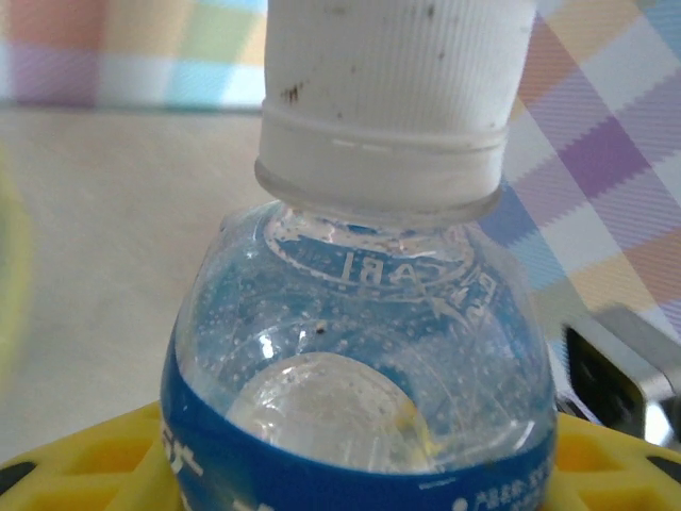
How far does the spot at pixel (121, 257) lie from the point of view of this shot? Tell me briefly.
Close to 46.6 cm.
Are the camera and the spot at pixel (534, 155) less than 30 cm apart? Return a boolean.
false
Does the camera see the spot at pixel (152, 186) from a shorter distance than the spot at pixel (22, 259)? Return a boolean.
false
